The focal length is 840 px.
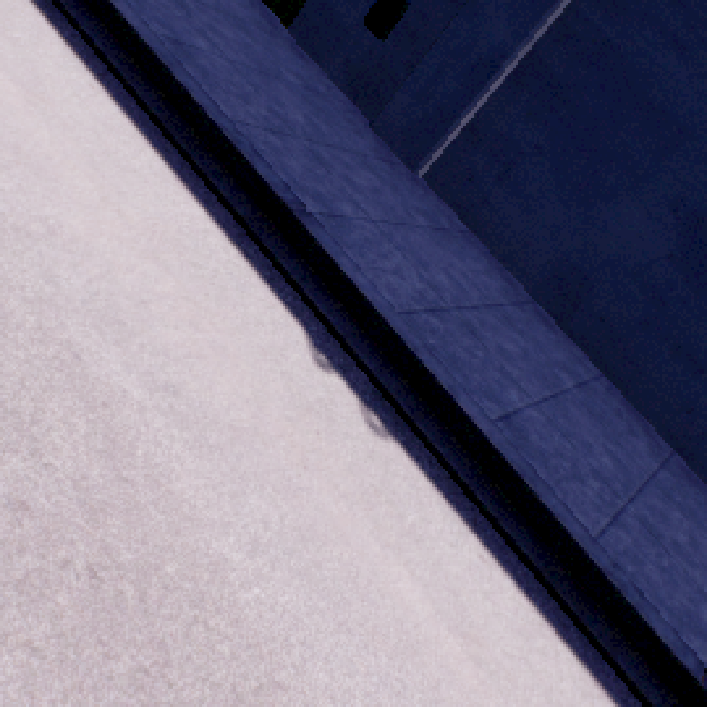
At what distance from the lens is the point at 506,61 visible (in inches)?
424

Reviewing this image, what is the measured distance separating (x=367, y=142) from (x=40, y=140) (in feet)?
18.6

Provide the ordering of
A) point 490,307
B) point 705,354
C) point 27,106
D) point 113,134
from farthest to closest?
point 705,354, point 490,307, point 113,134, point 27,106

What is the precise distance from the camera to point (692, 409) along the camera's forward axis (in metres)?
10.2

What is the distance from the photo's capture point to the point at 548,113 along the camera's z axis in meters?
10.8

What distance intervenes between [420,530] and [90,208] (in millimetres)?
3117

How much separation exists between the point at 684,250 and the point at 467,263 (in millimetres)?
2509

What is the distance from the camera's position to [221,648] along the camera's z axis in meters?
3.66

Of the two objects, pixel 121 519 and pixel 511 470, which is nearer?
pixel 121 519

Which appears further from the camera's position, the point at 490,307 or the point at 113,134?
the point at 490,307

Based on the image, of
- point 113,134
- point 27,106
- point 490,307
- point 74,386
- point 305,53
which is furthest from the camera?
point 305,53

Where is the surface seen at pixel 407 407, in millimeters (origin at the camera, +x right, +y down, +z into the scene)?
(407, 453, 6634)

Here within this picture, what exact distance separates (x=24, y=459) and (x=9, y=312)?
3.33ft

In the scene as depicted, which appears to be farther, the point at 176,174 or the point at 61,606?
the point at 176,174

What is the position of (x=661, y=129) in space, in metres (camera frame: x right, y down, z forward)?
(3.51, -2.51, 10.18)

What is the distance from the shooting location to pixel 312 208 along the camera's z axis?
7.87m

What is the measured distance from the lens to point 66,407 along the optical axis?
163 inches

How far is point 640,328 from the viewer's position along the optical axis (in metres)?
10.4

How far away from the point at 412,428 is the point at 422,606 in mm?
1864

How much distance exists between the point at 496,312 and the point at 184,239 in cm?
420

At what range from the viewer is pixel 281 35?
39.6 ft

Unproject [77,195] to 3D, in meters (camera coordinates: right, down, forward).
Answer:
(-1.89, -1.05, 5.74)

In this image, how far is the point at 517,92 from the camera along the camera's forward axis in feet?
35.9
